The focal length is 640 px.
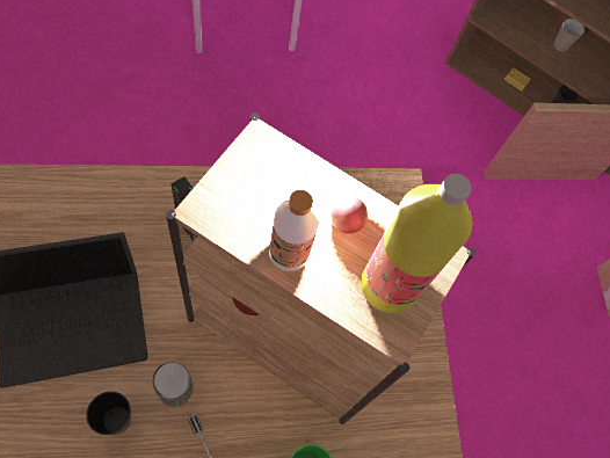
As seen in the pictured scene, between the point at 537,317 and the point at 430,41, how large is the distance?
50.16 inches

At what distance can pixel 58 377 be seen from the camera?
1.371 meters

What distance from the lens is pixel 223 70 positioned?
2605 mm

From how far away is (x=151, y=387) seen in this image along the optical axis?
138.4cm

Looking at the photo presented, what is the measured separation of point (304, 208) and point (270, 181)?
217mm

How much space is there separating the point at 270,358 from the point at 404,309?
569 mm

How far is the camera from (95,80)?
2.518 m

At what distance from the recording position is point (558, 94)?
2.610 metres

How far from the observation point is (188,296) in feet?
4.226

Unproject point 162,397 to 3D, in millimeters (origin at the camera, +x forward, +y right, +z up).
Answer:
(1277, -280, -333)

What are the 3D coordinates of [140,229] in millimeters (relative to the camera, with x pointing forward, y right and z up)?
(1531, -387, 0)

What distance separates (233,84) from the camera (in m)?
2.583

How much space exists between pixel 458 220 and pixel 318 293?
0.970 ft

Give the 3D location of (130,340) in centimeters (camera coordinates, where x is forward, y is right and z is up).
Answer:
(140.9, -37.9, -24.2)

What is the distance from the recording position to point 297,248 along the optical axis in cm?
86.3

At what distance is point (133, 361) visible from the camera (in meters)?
1.392

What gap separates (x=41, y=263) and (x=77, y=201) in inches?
9.74
